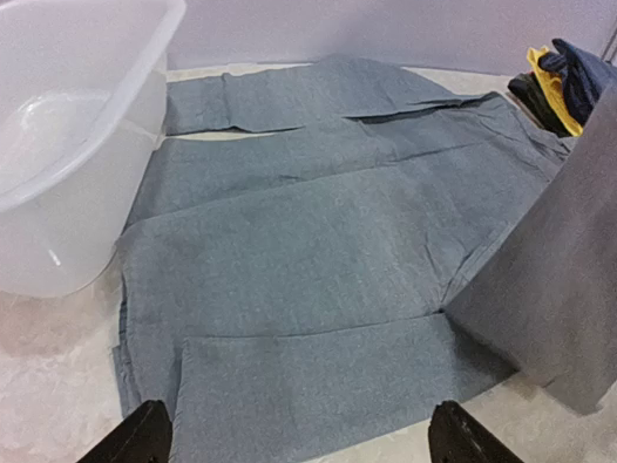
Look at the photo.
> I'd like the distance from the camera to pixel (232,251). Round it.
35 cm
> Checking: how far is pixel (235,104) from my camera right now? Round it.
47 cm
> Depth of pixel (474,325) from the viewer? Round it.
31 cm
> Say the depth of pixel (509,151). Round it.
50 cm
